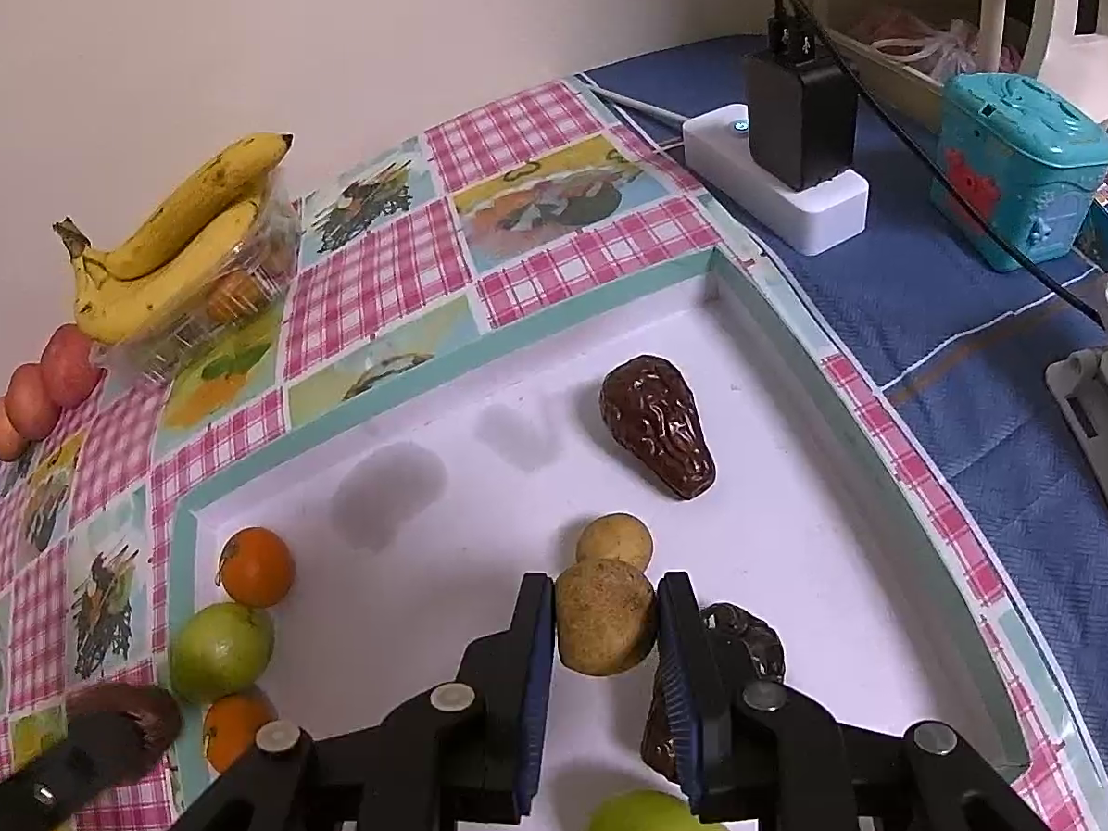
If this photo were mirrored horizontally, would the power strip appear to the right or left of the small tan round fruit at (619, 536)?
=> left
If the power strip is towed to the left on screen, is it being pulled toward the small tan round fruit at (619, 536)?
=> yes
